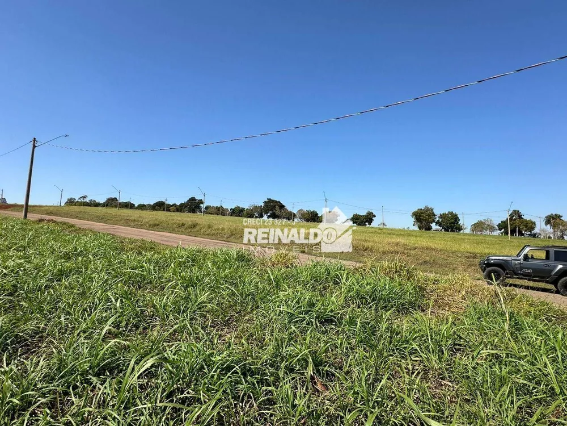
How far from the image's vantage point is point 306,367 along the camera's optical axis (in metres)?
2.68

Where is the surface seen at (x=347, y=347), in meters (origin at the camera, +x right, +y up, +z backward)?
(0.73, -1.53, -3.11)

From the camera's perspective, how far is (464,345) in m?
3.33

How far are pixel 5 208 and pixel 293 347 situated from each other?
64.8 meters

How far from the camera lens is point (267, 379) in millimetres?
2529

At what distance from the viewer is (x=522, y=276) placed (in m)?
9.06

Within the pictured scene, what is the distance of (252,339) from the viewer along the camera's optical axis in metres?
3.18

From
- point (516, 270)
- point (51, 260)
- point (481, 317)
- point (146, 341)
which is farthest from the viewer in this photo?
point (516, 270)

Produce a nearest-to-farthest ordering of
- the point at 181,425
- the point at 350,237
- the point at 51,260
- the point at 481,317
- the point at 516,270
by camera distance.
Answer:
1. the point at 181,425
2. the point at 481,317
3. the point at 51,260
4. the point at 516,270
5. the point at 350,237

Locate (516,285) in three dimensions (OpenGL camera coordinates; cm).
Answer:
(817, -255, -953)

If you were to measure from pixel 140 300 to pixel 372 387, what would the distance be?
10.2 ft

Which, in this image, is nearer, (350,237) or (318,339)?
(318,339)

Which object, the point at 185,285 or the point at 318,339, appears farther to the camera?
the point at 185,285

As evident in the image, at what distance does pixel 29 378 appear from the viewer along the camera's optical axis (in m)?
2.18

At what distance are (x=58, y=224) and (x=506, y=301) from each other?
72.2ft

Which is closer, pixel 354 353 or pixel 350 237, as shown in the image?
pixel 354 353

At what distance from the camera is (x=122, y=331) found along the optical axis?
10.0ft

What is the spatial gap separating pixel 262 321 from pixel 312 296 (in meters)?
1.00

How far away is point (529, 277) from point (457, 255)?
7654mm

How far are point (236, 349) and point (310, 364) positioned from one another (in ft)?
2.60

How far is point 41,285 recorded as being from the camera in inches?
159

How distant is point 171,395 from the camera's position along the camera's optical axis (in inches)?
88.3

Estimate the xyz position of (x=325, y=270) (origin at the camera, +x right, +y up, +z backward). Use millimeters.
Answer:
(901, -1227, -5801)
